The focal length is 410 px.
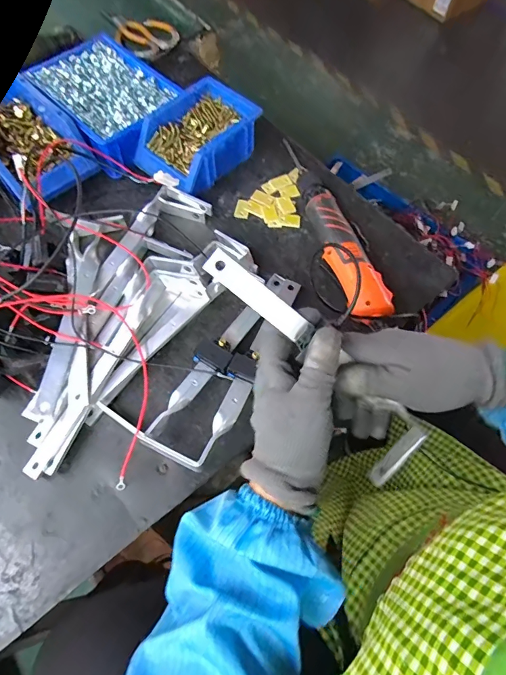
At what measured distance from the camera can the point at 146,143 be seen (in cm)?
55.0

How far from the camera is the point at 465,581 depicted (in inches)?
8.85

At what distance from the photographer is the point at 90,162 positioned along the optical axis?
541 millimetres

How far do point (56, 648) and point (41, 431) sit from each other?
188mm

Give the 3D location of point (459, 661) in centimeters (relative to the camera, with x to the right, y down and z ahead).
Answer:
(9.1, 14.2, 18.0)

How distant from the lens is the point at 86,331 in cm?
45.7

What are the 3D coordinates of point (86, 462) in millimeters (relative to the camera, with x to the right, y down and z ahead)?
(-167, 125, 412)

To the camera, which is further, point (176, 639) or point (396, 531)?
point (396, 531)

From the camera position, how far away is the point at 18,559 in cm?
37.6

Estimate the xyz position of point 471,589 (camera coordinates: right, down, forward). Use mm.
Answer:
(115, 133, 217)

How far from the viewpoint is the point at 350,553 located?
17.58 inches

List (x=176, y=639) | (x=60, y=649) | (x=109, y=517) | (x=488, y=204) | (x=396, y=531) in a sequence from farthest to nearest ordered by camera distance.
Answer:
(x=488, y=204) → (x=396, y=531) → (x=109, y=517) → (x=60, y=649) → (x=176, y=639)

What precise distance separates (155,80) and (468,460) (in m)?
0.679

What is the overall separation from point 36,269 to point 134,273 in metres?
0.111

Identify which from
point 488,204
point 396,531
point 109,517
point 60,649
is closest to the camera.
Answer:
point 60,649

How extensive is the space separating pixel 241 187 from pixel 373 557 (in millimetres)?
493

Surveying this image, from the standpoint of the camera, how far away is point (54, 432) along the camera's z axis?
0.413 m

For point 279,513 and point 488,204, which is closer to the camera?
point 279,513

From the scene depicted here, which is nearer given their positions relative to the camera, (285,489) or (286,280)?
(285,489)

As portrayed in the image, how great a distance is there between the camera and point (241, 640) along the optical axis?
0.259 m

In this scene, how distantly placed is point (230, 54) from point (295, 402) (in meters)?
2.068

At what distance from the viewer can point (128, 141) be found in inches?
21.43

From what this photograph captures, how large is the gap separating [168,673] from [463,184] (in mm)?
1804
